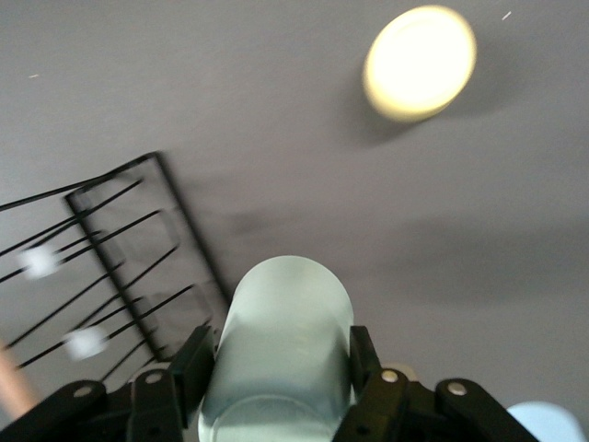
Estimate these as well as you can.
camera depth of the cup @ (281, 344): 0.132 m
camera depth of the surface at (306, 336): 0.140 m
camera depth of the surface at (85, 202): 0.392 m
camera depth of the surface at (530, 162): 0.282 m
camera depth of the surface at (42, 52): 0.349 m
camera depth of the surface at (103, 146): 0.367 m
